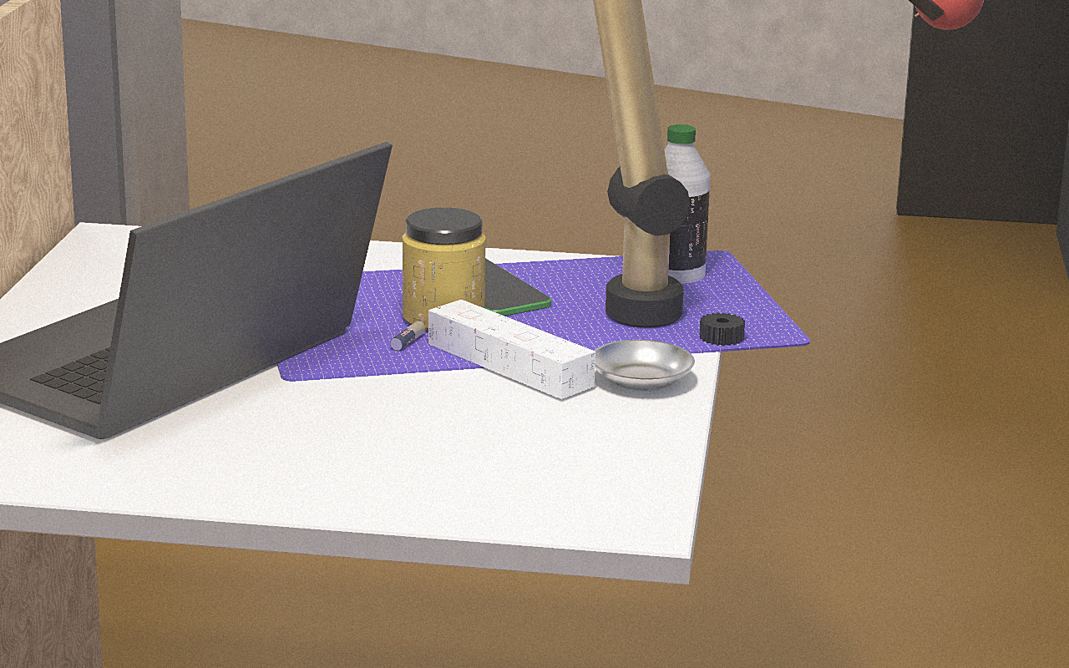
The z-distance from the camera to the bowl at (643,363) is 6.9 feet.
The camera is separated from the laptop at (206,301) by 6.4 feet.
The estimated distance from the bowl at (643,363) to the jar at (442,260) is 0.7 feet.
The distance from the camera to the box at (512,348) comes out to 6.8 feet.
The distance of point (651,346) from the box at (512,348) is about 0.5 feet.
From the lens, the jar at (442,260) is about 7.0 feet away.
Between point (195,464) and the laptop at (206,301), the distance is 0.5 feet.
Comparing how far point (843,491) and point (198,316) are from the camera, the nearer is point (198,316).
